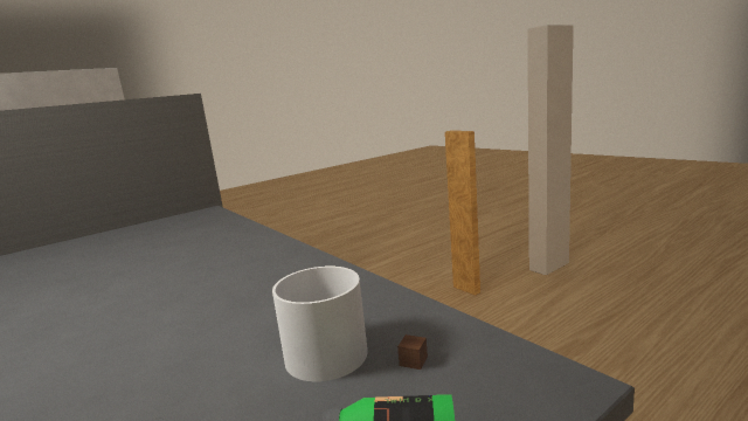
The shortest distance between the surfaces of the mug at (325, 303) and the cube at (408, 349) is 3.9 cm.
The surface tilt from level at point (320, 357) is 90°.
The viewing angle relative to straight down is 75°.
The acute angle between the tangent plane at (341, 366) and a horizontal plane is 90°.
